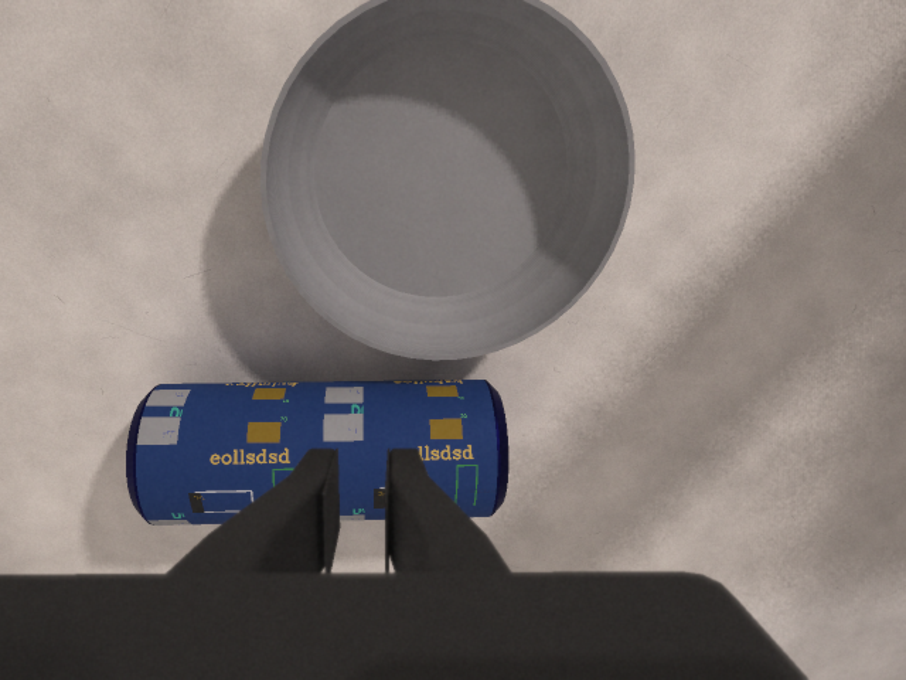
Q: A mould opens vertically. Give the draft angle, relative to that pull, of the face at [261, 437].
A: About 42°.
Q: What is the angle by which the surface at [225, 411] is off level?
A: About 69°.
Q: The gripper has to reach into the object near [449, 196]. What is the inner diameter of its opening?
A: About 11.2 cm.
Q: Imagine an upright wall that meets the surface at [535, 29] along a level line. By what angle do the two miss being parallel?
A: About 27°.
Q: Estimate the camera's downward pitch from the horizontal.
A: About 62°.
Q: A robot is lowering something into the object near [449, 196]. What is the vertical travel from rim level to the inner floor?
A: About 2.4 cm.
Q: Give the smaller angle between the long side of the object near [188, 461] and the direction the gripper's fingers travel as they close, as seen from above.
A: About 1°.
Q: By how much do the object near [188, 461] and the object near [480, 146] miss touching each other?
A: About 1.6 cm.
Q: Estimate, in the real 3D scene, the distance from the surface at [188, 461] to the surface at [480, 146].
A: About 14.6 cm.
